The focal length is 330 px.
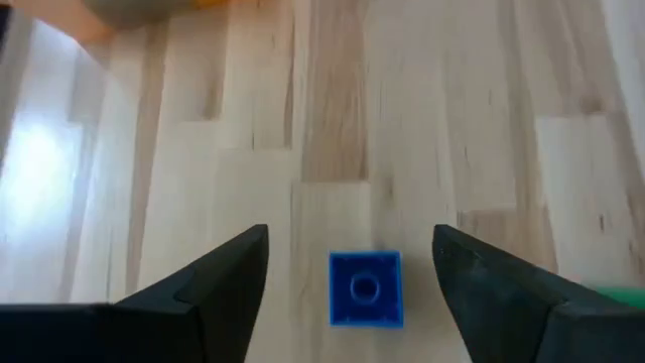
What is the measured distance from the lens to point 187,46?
0.222 metres

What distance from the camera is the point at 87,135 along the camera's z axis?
21.8cm

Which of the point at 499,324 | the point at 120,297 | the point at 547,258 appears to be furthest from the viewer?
the point at 120,297

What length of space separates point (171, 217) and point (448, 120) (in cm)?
16.9

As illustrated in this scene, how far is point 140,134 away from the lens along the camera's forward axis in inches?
8.33

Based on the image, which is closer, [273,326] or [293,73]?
[273,326]

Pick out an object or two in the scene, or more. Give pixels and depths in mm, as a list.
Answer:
- small blue cube block [365, 288]: 146 mm

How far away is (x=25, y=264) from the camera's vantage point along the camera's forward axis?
202 millimetres

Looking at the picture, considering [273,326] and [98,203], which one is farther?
[98,203]

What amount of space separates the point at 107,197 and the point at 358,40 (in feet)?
0.608

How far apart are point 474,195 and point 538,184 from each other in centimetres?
3.2

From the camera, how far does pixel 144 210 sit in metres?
0.198

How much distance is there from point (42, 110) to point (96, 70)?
0.047m

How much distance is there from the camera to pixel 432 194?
0.564ft

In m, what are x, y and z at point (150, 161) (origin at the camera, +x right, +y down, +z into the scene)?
(-0.110, -0.014, 0.205)

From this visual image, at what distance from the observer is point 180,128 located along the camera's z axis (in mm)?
207

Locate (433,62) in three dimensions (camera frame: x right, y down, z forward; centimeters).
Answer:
(6.4, -7.1, 19.0)

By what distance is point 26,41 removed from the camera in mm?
248
